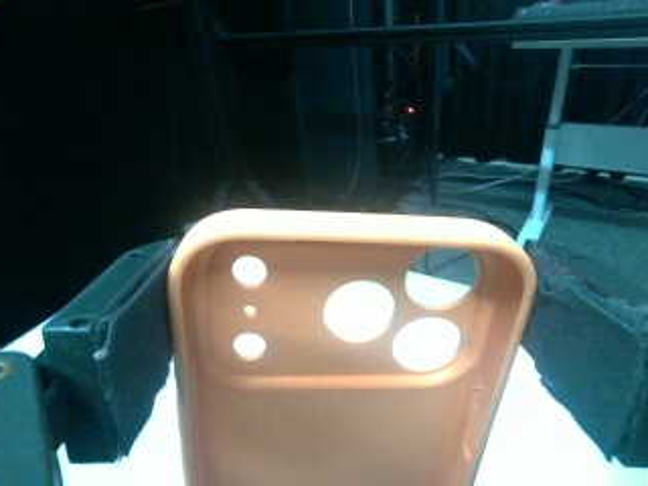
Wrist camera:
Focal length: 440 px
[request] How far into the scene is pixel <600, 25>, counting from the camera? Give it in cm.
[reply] 86.5 cm.
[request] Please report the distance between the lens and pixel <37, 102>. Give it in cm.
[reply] 100.0 cm.
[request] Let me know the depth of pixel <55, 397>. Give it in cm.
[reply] 6.3 cm.
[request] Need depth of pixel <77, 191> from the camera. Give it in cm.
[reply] 114.4 cm.
